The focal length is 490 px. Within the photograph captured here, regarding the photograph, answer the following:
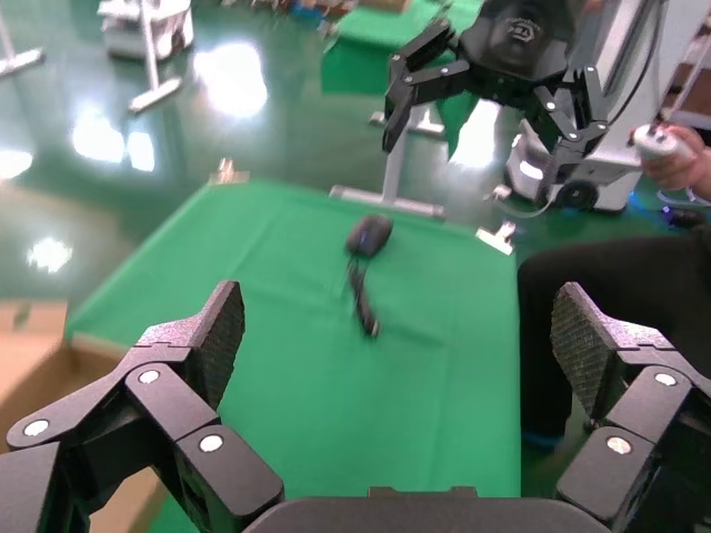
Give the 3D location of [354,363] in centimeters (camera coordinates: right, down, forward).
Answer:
(0.0, 12.7, 63.1)

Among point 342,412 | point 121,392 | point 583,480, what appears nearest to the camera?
point 583,480

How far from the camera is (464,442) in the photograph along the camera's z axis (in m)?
0.56

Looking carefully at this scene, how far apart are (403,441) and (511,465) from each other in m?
0.13

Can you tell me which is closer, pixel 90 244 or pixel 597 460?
pixel 597 460

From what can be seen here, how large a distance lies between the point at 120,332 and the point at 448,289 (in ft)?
1.55

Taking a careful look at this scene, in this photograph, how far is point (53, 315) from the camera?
0.61m

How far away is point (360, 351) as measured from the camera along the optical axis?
2.123ft

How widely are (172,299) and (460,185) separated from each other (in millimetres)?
1890

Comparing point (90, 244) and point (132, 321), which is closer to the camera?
point (132, 321)

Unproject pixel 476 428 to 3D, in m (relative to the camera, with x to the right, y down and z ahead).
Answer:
(0.145, 0.195, 0.575)

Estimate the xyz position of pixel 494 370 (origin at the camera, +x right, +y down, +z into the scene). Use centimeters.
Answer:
(18.9, 14.1, 64.7)

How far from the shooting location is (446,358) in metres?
0.65

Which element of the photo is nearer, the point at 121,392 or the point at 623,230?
the point at 121,392

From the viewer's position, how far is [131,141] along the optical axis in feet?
8.30

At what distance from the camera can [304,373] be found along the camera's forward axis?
24.04 inches

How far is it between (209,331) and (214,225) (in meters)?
0.72

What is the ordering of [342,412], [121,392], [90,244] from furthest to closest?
1. [90,244]
2. [342,412]
3. [121,392]

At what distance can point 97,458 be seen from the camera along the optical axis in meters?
0.10

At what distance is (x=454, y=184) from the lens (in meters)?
2.36

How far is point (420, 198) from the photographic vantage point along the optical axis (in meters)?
2.23

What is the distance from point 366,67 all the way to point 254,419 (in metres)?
1.46

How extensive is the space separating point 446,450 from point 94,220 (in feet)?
6.25
